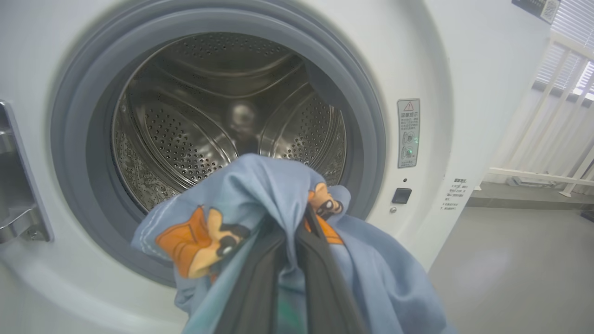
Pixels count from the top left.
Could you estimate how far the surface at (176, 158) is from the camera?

About 58.0 cm.

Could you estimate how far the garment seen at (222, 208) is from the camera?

About 8.6 cm.

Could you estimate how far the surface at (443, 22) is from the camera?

About 19.1 cm.

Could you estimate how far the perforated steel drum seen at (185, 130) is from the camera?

About 55.2 cm.

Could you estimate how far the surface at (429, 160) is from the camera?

About 27.4 cm.

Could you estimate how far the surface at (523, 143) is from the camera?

About 140.0 cm.

